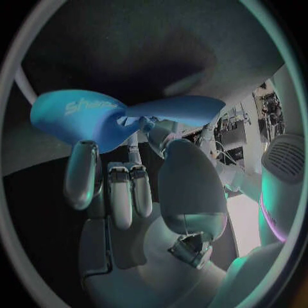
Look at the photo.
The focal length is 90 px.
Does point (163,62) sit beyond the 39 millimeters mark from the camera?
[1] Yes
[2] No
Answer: 1
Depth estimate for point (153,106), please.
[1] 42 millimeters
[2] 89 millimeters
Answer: 2
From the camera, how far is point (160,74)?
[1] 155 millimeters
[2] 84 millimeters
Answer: 2
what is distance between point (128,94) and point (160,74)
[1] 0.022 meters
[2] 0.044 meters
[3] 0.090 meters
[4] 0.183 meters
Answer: 2
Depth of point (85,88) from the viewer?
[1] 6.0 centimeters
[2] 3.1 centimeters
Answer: 1
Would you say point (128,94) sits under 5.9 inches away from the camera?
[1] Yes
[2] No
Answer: 1
